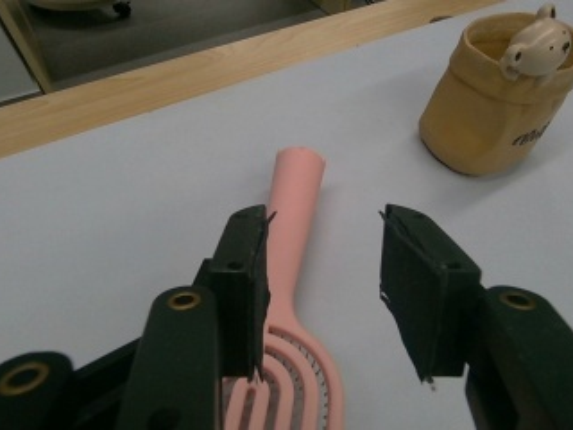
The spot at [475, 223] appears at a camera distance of 244 millimetres.
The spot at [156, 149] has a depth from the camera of 278 millimetres.
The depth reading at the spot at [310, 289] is 214 millimetres.
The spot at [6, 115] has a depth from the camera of 326 millimetres.
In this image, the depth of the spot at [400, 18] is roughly 443 millimetres.
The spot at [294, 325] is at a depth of 174 millimetres.
